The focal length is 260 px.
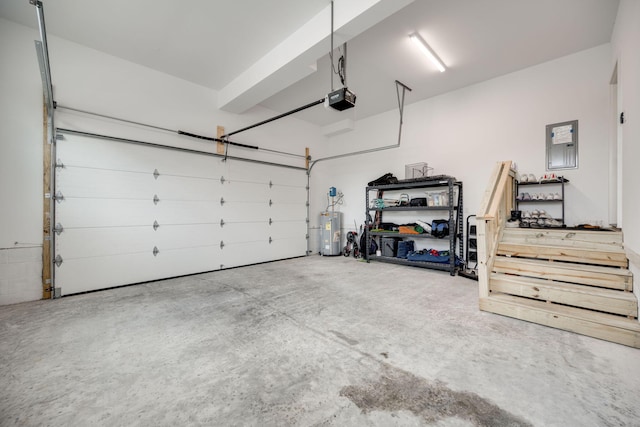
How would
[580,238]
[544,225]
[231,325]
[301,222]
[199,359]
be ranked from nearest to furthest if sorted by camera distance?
[199,359] < [231,325] < [580,238] < [544,225] < [301,222]

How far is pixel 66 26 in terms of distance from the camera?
11.8 ft

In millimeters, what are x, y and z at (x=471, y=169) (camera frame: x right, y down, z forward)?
(3192, -927, 5398)

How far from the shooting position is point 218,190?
18.1 feet

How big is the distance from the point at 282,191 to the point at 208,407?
5469 millimetres

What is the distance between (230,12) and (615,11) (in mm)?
5070

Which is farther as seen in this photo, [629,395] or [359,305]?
[359,305]

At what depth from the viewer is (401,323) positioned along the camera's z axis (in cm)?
273

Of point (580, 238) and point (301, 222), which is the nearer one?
point (580, 238)

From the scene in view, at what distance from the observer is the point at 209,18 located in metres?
3.46

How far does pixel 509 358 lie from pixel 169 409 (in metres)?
2.49

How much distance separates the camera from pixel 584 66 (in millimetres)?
4223

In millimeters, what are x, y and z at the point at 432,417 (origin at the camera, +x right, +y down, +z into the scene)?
(648, 1174, 1475)

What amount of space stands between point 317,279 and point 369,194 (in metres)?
3.37

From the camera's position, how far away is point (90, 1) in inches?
125

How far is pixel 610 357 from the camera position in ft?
6.75

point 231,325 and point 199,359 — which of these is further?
point 231,325

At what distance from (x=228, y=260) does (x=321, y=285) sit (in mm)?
2490

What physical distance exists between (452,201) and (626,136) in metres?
2.37

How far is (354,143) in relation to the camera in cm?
754

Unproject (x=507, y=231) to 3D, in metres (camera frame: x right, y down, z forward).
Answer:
(2.77, 0.27, 3.78)

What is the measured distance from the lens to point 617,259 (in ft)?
9.24

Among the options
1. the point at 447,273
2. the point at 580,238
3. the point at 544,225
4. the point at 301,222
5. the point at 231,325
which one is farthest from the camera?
the point at 301,222
